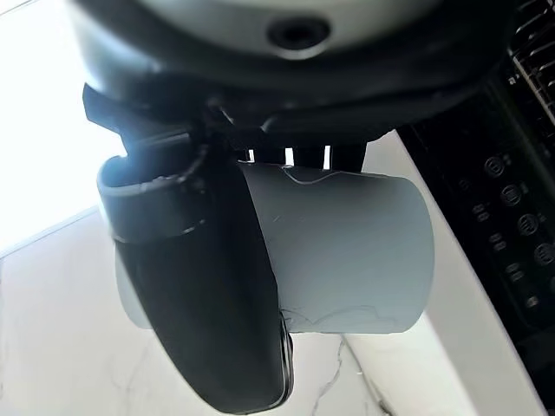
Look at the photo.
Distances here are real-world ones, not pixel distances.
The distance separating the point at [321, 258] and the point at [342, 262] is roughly 0.7cm.
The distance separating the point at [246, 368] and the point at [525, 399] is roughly 21.5cm.
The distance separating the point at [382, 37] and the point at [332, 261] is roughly 6.0cm.
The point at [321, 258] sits 8.4cm from the camera.
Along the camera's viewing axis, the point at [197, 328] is 6.9cm out.
